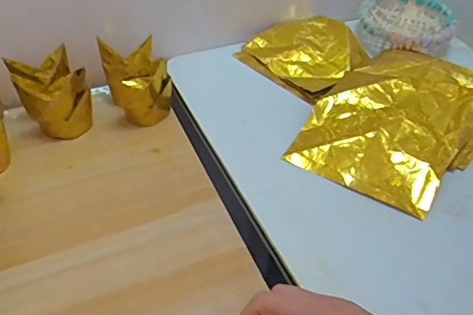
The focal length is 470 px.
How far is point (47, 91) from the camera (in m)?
0.44
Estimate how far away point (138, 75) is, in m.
0.46
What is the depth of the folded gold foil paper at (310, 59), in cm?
56.8
